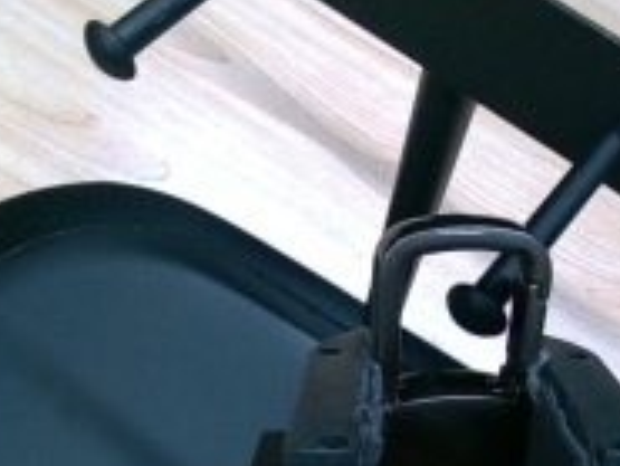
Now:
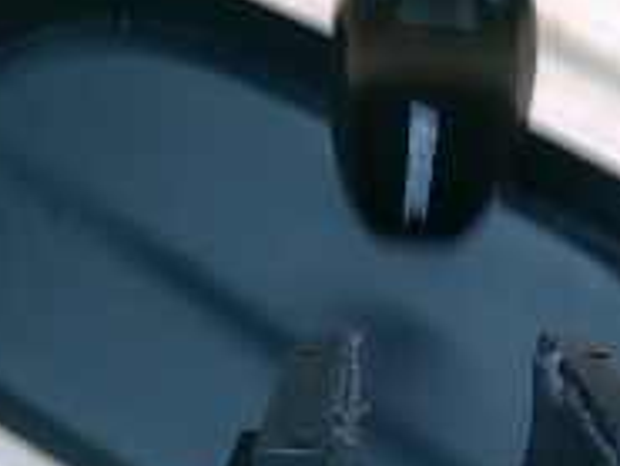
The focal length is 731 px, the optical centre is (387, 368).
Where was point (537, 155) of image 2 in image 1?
hidden
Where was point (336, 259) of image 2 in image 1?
out of view
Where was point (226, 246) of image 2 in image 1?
[224, 456]
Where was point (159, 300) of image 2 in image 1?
out of view
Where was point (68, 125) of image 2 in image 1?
[84, 327]
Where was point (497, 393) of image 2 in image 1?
out of view
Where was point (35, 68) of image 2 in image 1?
[54, 267]
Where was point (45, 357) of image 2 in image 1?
out of view
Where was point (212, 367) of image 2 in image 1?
out of view
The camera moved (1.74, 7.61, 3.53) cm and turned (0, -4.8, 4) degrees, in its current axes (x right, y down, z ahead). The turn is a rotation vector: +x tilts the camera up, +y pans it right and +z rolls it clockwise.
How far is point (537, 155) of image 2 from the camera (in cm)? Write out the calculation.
In image 1: hidden, so can't triangulate
Depth ≈ 22.8 cm
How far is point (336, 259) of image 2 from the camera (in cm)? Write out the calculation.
In image 1: out of view, so can't triangulate
Depth ≈ 23.8 cm
